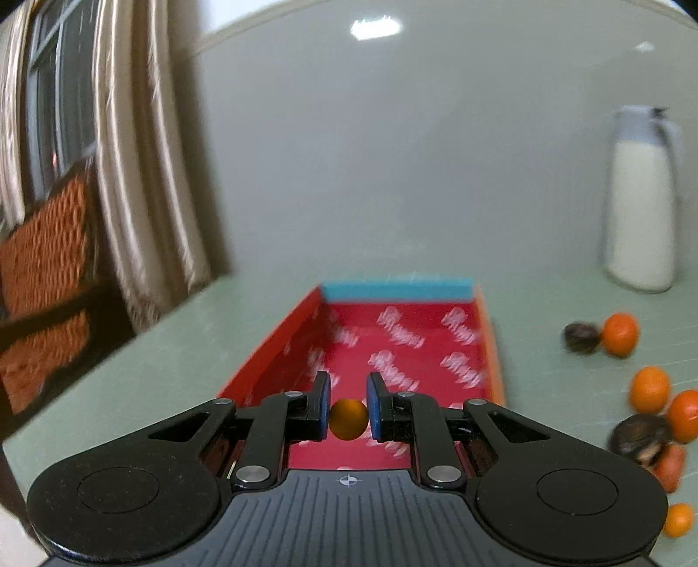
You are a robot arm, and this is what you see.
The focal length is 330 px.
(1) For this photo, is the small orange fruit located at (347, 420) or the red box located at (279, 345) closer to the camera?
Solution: Comparing the small orange fruit located at (347, 420) and the red box located at (279, 345), the smaller distance from the camera belongs to the small orange fruit.
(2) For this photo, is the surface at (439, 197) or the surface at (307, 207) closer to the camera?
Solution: Comparing the surface at (439, 197) and the surface at (307, 207), the smaller distance from the camera belongs to the surface at (439, 197).
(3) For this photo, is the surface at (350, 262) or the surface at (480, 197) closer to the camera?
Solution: Comparing the surface at (350, 262) and the surface at (480, 197), the smaller distance from the camera belongs to the surface at (480, 197).
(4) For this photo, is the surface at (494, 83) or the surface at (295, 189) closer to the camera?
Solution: Comparing the surface at (494, 83) and the surface at (295, 189), the smaller distance from the camera belongs to the surface at (494, 83).
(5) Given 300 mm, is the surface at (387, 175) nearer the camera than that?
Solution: no
